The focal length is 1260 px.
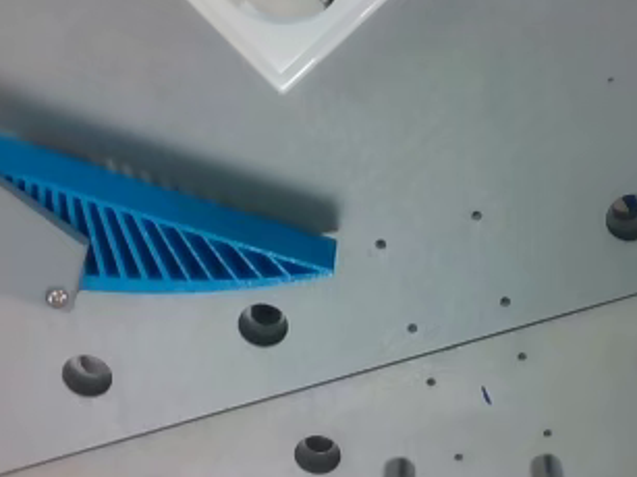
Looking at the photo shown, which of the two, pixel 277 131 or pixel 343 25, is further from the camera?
pixel 277 131

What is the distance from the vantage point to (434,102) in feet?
1.402

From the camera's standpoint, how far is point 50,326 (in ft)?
1.544

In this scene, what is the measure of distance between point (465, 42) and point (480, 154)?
1.56 inches

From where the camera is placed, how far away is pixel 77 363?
1.563 feet

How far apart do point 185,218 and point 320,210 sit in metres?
0.051

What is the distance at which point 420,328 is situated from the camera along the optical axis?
463mm

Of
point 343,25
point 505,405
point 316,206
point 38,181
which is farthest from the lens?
point 505,405

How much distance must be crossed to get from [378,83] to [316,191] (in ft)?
0.146

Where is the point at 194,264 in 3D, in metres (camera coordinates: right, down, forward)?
(-0.041, 0.009, 0.426)

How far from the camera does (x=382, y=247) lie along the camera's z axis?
0.450 m

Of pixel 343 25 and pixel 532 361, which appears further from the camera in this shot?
pixel 532 361

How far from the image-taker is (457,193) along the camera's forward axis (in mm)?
440

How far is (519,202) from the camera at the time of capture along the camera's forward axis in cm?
44.0

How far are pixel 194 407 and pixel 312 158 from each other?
111 mm

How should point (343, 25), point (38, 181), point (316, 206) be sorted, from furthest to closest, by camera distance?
point (316, 206)
point (38, 181)
point (343, 25)

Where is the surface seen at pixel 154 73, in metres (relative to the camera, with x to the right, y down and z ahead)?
(-0.053, -0.054, 0.429)

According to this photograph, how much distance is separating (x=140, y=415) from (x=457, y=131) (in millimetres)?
164

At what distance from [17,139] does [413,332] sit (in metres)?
0.152

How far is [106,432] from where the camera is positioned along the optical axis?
1.602 feet

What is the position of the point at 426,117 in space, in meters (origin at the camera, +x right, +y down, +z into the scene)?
(0.037, -0.041, 0.429)

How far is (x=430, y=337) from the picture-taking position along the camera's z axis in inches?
18.25
